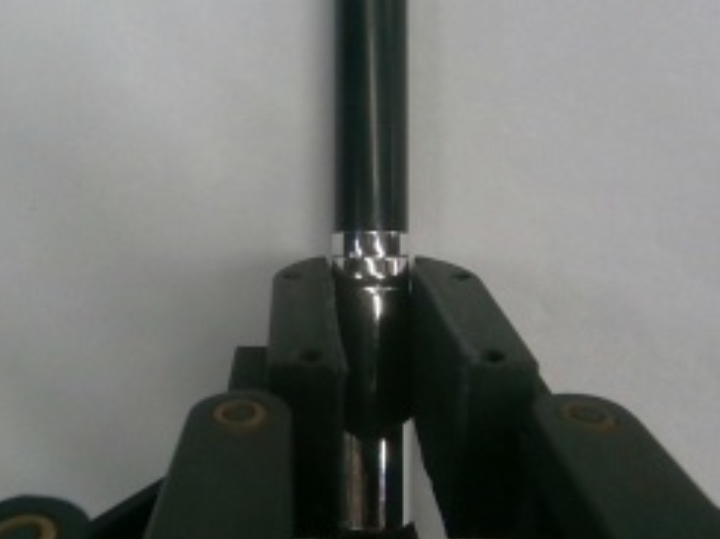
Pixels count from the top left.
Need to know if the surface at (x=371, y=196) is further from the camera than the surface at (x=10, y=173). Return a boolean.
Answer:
False
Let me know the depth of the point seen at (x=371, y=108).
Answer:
~88mm.
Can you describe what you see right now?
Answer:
I see a slim, glossy black rod with shiny silver sections, held between the two dark fingers of my gripper. Behind it is a plain, pale grey surface. Nothing else stands out in view.
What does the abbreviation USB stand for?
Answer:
Universal Serial Bus
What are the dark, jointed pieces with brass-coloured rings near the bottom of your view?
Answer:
My gripper's fingers
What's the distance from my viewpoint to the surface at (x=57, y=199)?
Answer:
~110mm.
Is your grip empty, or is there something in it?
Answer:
There is something slim and cylindrical in my grip.
